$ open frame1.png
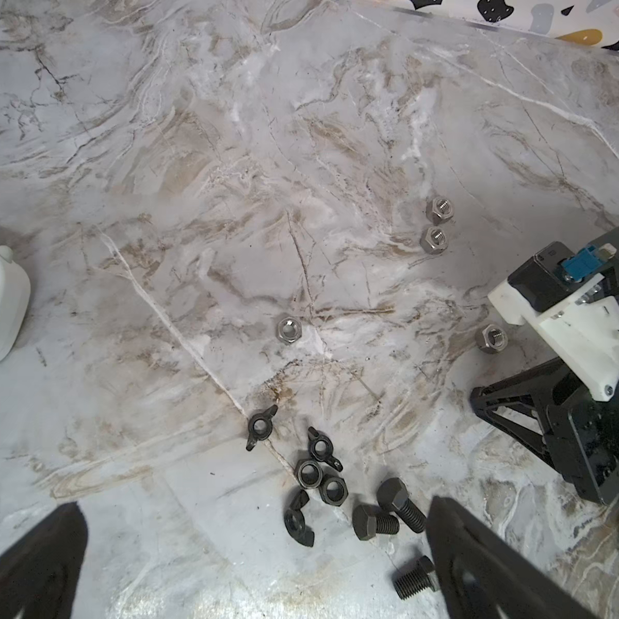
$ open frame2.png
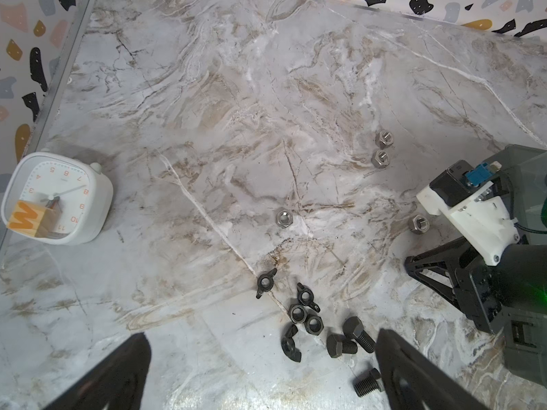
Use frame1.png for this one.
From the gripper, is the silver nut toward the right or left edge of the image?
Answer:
right
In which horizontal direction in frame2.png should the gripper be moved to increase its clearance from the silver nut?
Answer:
left
